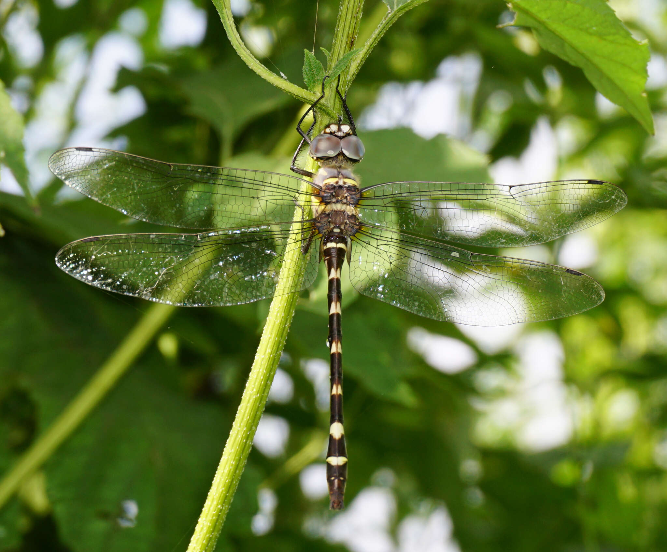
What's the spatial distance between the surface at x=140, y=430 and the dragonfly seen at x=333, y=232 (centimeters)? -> 6.0 centimeters.
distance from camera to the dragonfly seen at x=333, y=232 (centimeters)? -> 16.4 centimeters.
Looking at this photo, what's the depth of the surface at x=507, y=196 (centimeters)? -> 17.1 centimeters.
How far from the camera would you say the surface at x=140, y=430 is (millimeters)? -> 186 millimeters.
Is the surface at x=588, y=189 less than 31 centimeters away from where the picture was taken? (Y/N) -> Y.
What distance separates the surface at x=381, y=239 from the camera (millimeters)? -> 172 millimeters.
